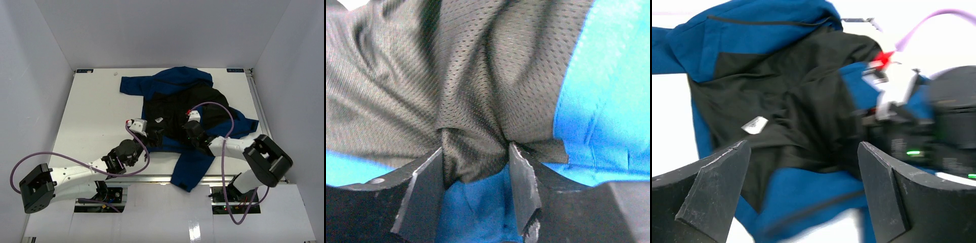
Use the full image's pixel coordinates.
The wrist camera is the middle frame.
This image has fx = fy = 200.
I need the distance between the fingertips and the jacket at 478,76.
5.2cm.
